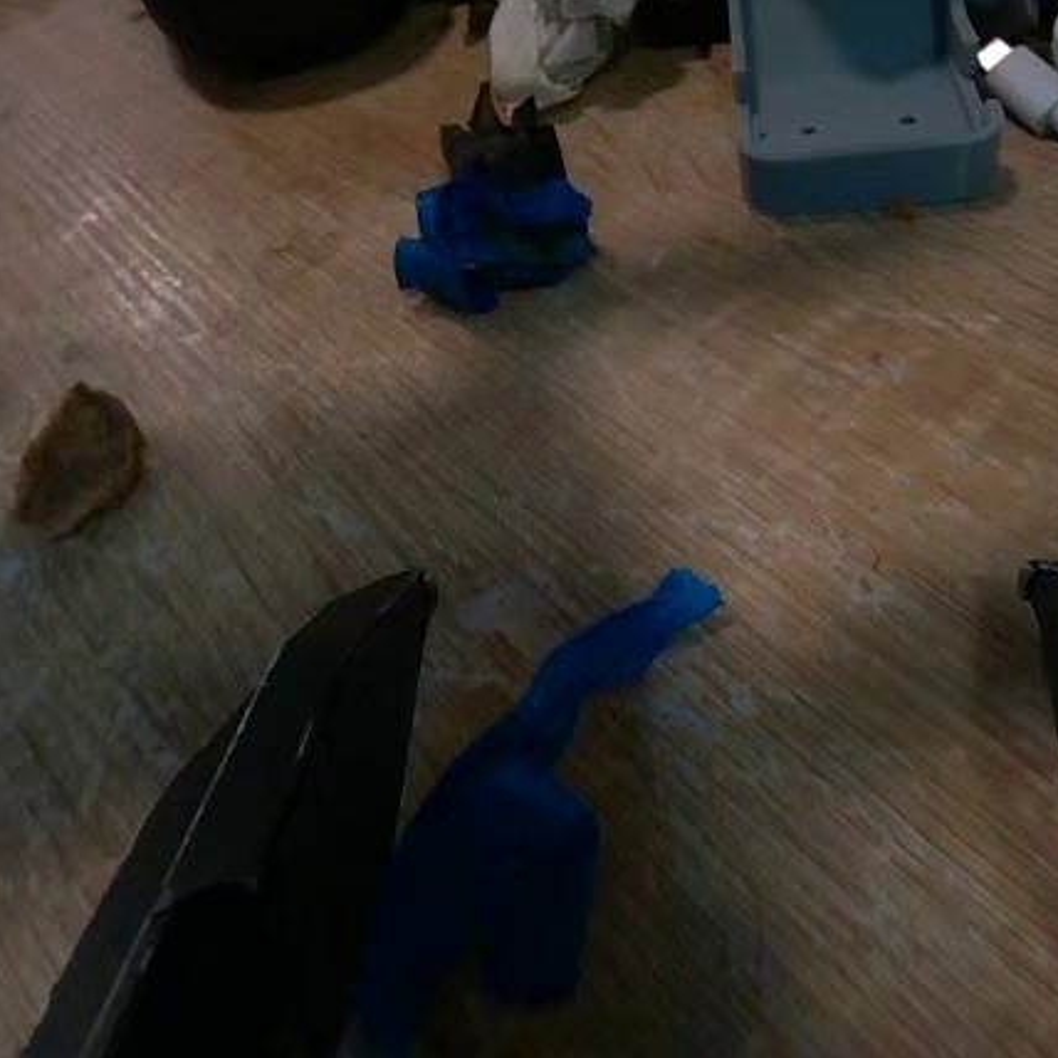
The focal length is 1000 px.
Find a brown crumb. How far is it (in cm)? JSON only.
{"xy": [82, 456], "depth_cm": 15.4}
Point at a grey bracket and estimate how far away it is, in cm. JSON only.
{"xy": [854, 50], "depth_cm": 19.5}
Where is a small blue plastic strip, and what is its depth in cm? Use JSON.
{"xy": [530, 779], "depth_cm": 10.5}
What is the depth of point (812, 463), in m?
0.14
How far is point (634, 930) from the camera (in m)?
0.10
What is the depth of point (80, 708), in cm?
12.2
